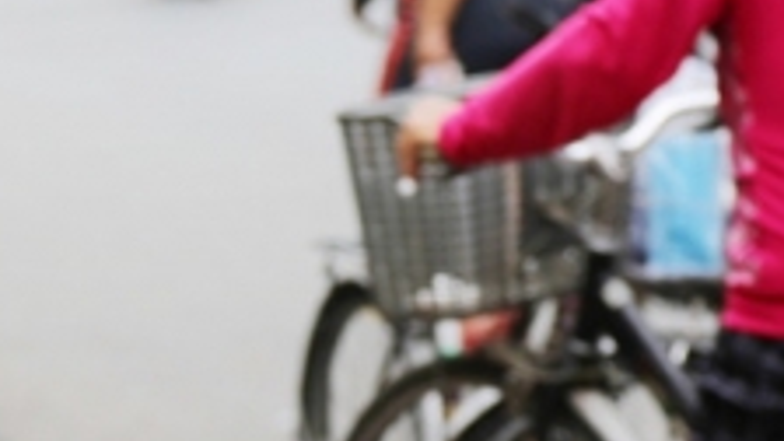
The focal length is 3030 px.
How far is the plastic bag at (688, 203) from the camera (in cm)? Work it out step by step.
Endpoints: (683, 131), (680, 276)
Real size ≈ 25.4 cm
Apparent size = √((683 − 680)² + (276 − 131)²) = 145 px
Depth = focal length × real size ÷ apparent size = 3030 × 25.4 ÷ 145 = 530.8 cm
